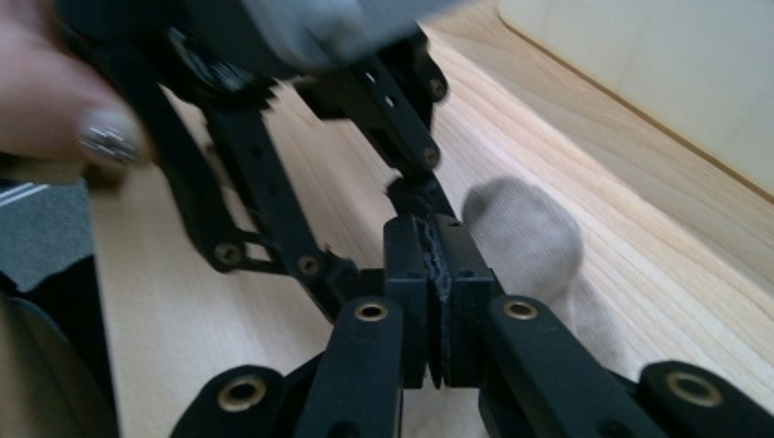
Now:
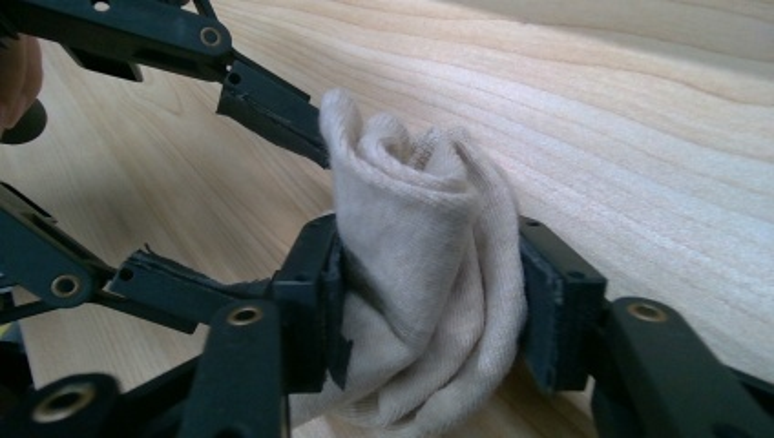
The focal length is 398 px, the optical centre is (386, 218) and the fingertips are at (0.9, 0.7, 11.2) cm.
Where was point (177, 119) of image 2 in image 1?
[309, 128]
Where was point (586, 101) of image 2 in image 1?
[682, 286]
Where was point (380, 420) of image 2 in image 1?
out of view
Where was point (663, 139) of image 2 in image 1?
[737, 343]
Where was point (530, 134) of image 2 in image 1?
[635, 292]
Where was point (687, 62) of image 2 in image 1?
[762, 291]
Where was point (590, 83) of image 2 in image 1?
[687, 272]
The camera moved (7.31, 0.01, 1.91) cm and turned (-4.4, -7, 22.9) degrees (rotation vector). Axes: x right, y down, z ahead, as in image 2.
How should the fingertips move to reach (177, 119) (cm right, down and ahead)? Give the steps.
Same point in image 1: (309, 128)
Lens distortion: small
Corrected for the turn = (309, 128) rotated by (4.4, 7, -22.9) degrees = (322, 126)
Disparity in x = 322 - 177 = 145 px
Pixels from centre = 322 - 386 = -64 px
Depth = (focal length × move right - pixels from centre × move ahead) / disparity = (398 × 7.31 - (-64) × 1.91) / 145 = (2909.38 - (-122.24)) / 145 = 3031.62 / 145 = 20.9 cm
Right of the camera = (x - centre x) × depth / focal length = (177 - 386) × 20.9 / 398 = -11.0 cm
Down from the camera = (y - centre y) × depth / focal length = (119 - 218) × 20.9 / 398 = -5.2 cm
Offset = (right, down, depth) - fingertips = (-11.0, -5.2, 20.9) - (0.9, 0.7, 11.2) = (-11.9, -5.9, 9.7) cm
Would closing now pinch that exact spot? no
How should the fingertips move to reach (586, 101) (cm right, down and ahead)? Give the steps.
Same point in image 1: (682, 286)
Lens distortion: small
Corrected for the turn = (682, 286) rotated by (4.4, 7, -22.9) degrees = (762, 118)
Disparity in x = 762 - 586 = 176 px
Pixels from centre = 762 - 386 = 376 px
Depth = (focal length × move right - pixels from centre × move ahead) / disparity = (398 × 7.31 - 376 × 1.91) / 176 = (2909.38 - 718.16) / 176 = 2191.22 / 176 = 12.5 cm
Right of the camera = (x - centre x) × depth / focal length = (586 - 386) × 12.5 / 398 = 6.3 cm
Down from the camera = (y - centre y) × depth / focal length = (101 - 218) × 12.5 / 398 = -3.7 cm
Offset = (right, down, depth) - fingertips = (6.3, -3.7, 12.5) - (0.9, 0.7, 11.2) = (5.4, -4.4, 1.3) cm
Would closing now pinch that exact spot? no
